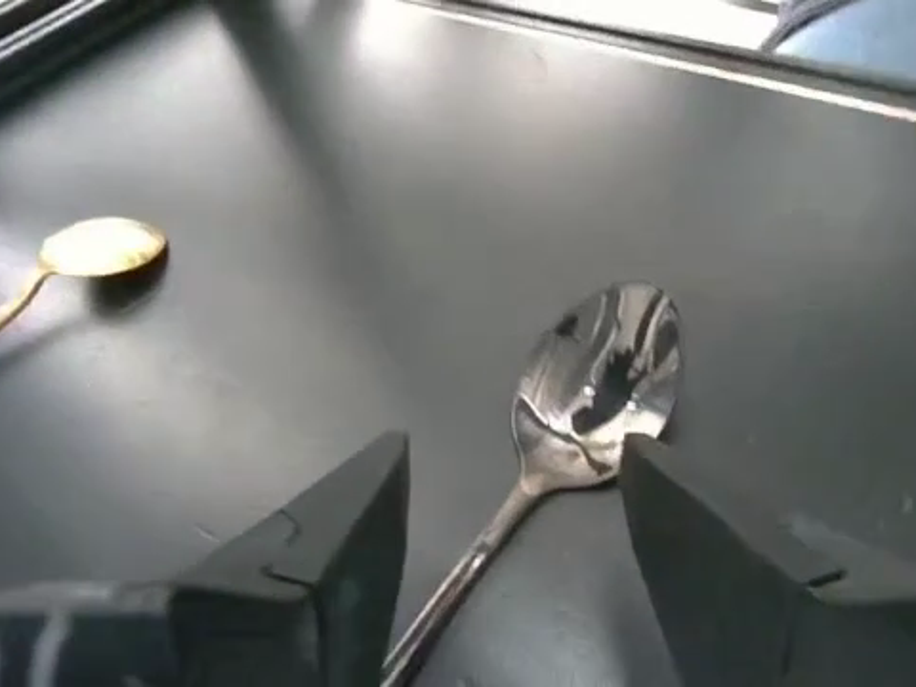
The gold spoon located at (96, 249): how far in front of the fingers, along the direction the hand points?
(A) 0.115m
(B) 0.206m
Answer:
A
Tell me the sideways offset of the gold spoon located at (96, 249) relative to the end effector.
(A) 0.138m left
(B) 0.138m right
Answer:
A
